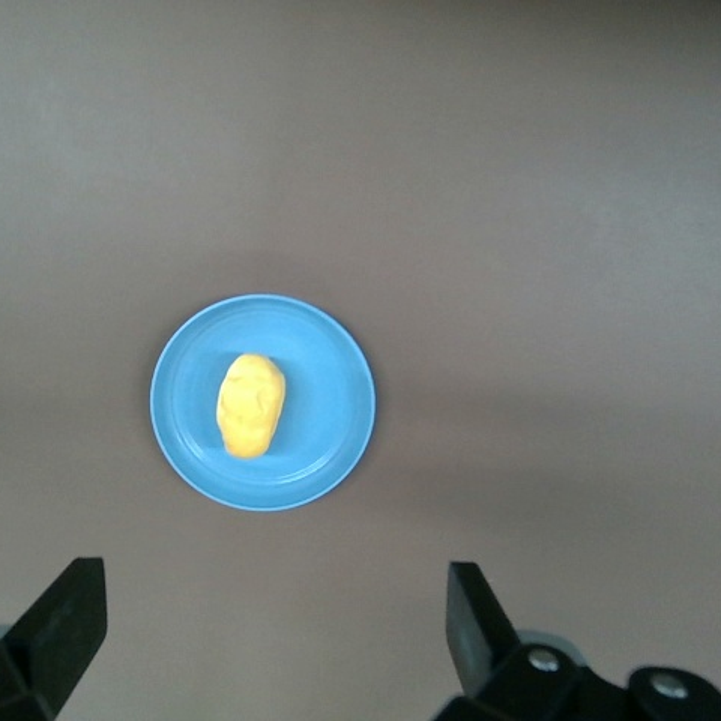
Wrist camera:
[request] If told to leave out the narrower object, which of the yellow potato or the light-blue plate located at x=325, y=427 would you keep?
[reply] The light-blue plate
[request] Someone mistakenly called the bigger of these two the smaller one. Which did they call smaller, the light-blue plate located at x=325, y=427 or the yellow potato?
[reply] The light-blue plate
[request] To centre the yellow potato in the next shot, should the wrist yaw left or right?
[reply] Left
